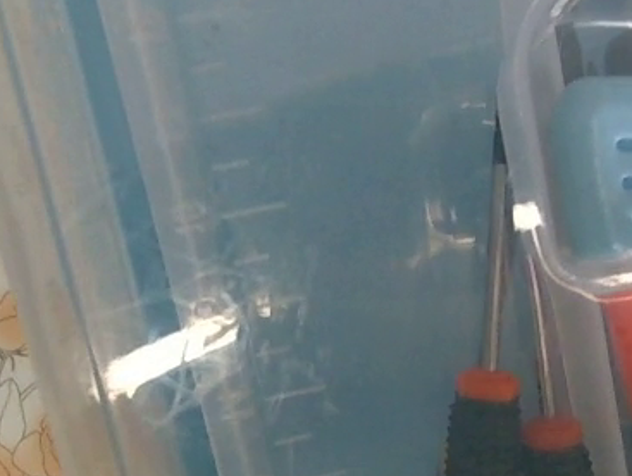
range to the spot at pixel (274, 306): 19.0 cm
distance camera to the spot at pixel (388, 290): 18.8 cm
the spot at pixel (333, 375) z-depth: 18.8 cm
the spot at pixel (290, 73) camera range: 19.2 cm
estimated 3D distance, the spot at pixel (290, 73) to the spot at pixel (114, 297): 7.9 cm
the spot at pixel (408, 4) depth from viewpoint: 19.0 cm
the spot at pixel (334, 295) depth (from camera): 18.9 cm
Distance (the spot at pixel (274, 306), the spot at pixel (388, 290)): 3.2 cm
